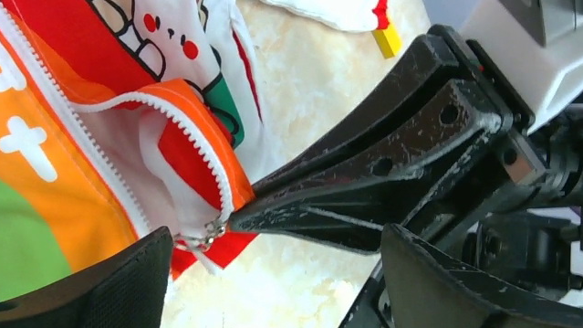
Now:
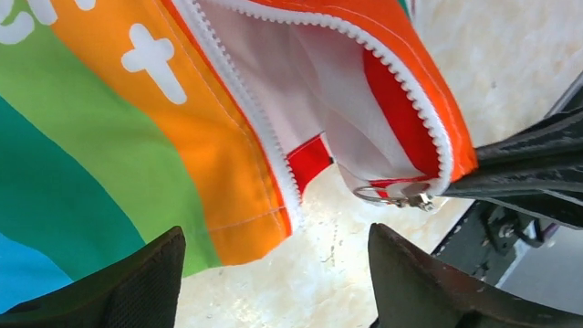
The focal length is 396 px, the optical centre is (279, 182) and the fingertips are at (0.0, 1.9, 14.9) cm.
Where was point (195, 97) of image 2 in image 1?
[65, 175]
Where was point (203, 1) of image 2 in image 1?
[77, 109]
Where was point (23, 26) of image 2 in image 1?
out of view
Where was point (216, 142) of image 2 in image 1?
[87, 219]
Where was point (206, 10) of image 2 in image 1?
[80, 114]
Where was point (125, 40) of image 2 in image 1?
[3, 128]
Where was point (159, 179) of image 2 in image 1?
[29, 254]
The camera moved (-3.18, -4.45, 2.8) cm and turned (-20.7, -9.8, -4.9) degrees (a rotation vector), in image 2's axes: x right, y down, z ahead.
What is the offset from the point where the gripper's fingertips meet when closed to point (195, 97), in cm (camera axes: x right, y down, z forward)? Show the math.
In image 1: (65, 175)
Lens distortion: small
Corrected for the turn = (65, 175) rotated by (20.7, 9.8, 4.9) degrees = (141, 14)
Shift in y = 14 − 97 = -83 px
Pixels from centre = 14 − 182 = -168 px
Depth = (focal length × move down − pixels from centre × move ahead) / shift = (396 × (-4.45) − (-168) × 2.8) / (-83) = (-1762.2 − (-470.4)) / (-83) = -1291.8 / (-83) = 15.6 cm
Right of the camera = (x − centre x) × depth / focal length = (195 − 279) × 15.6 / 396 = -3.3 cm
Down from the camera = (y − centre y) × depth / focal length = (97 − 182) × 15.6 / 396 = -3.3 cm
From the fingertips = (right, down, depth) − fingertips = (-3.3, -3.3, 15.6) − (0.0, 1.9, 14.9) = (-3.3, -5.2, 0.7) cm
Would closing now pinch that exact spot? no
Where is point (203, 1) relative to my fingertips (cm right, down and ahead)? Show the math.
In image 1: (77, 109)
Lens distortion: small
Corrected for the turn = (77, 109) rotated by (20.7, 9.8, 4.9) degrees = (147, -62)
Shift in y = -62 − 1 = -63 px
Pixels from centre = -62 − 182 = -244 px
Depth = (focal length × move down − pixels from centre × move ahead) / shift = (396 × (-4.45) − (-244) × 2.8) / (-63) = (-1762.2 − (-683.2)) / (-63) = -1079 / (-63) = 17.1 cm
Right of the camera = (x − centre x) × depth / focal length = (203 − 279) × 17.1 / 396 = -3.3 cm
Down from the camera = (y − centre y) × depth / focal length = (1 − 182) × 17.1 / 396 = -7.8 cm
From the fingertips = (right, down, depth) − fingertips = (-3.3, -7.8, 17.1) − (0.0, 1.9, 14.9) = (-3.3, -9.7, 2.2) cm
Would closing now pinch that exact spot? no
